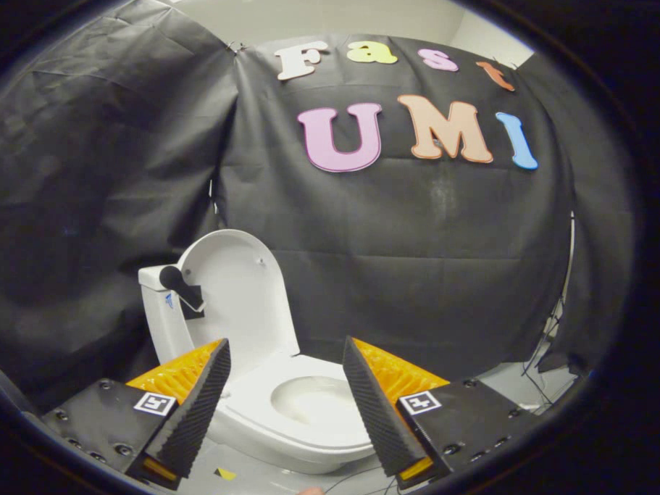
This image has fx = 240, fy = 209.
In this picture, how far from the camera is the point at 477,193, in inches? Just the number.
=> 27
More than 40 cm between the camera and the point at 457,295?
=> yes
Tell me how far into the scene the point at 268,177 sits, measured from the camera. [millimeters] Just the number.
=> 828
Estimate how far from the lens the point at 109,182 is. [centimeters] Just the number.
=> 40
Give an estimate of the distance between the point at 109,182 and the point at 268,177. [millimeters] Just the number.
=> 559
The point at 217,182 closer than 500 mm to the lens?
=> no
